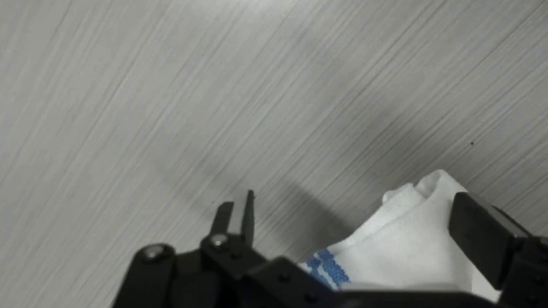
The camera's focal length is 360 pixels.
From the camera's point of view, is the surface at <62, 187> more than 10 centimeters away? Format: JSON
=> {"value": true}
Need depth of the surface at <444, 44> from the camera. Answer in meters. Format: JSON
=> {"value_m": 0.171}
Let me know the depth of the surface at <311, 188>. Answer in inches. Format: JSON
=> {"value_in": 8.1}
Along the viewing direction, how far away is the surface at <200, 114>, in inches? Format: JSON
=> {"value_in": 8.2}
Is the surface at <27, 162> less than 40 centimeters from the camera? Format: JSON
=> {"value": true}
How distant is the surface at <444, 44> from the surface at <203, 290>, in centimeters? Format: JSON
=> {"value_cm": 15.2}
